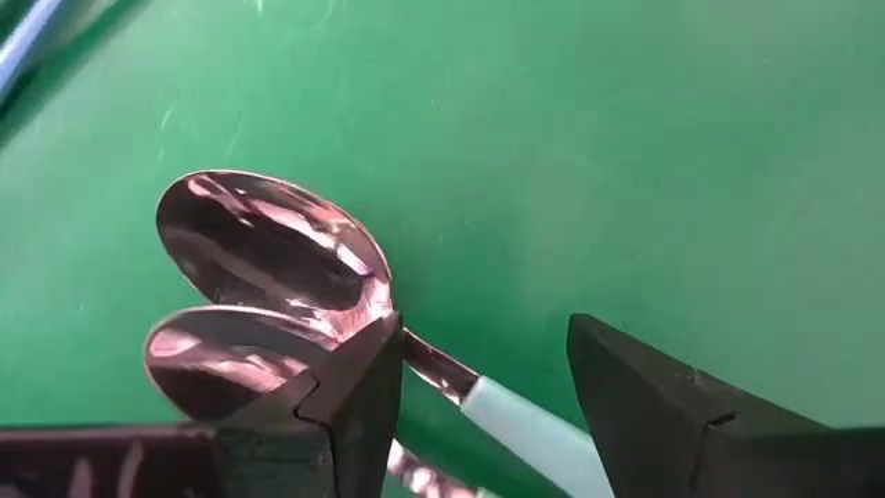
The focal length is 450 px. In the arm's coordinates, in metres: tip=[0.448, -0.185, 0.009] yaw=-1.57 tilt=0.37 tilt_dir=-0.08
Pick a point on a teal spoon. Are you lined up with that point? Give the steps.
Teal spoon: at (519, 425)
Spot straight below the gripper: (484, 326)
Gap right in the picture: about 0.008 m
Gap up in the picture: about -0.024 m
Picture right, in the arm's axes = (cos(yaw), sin(yaw)) = (cos(-1.57), sin(-1.57)) = (0.001, -1.000)
Picture up, in the arm's axes = (-sin(yaw), cos(yaw)) = (1.000, 0.001)
Move = gap right * picture right + gap up * picture up = 0.008 * (0.001, -1.000) + (-0.024) * (1.000, 0.001) = (-0.024, -0.008) m
Target = tip + move = (0.448, -0.185) + (-0.024, -0.008) = (0.424, -0.193) m
Length of the move = sqrt((-0.024)^2 + (-0.008)^2) = 0.025 m
Lined up (within 0.02 m)? 0.025 >= 0.02, so no
